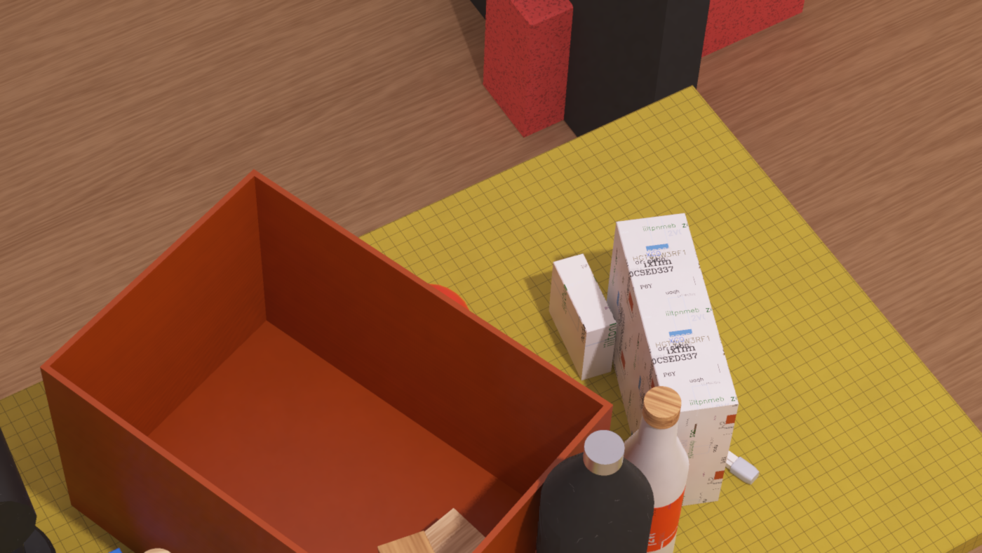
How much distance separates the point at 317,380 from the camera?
2.160 metres

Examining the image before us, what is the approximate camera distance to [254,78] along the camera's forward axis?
3.574m

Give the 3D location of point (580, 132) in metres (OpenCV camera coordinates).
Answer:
(0.132, -0.213, 3.502)

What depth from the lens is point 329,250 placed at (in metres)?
2.023

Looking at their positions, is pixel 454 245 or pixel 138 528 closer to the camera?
pixel 138 528

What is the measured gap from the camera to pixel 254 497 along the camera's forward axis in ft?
6.846

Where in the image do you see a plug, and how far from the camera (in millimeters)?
(741, 469), 2108 millimeters

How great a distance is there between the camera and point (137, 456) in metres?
1.893

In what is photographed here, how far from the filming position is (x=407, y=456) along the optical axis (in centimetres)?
211.6

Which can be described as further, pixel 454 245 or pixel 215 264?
pixel 454 245

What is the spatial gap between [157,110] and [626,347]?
5.200ft

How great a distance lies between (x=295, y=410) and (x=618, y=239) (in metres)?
0.332

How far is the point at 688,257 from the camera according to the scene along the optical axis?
80.99 inches

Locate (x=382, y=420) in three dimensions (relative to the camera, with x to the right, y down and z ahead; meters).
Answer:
(-0.098, 0.130, 2.137)

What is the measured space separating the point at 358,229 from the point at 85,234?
1.280 ft

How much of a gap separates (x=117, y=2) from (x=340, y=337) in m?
1.665

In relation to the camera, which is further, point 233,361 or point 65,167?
point 65,167

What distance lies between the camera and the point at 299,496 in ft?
6.853
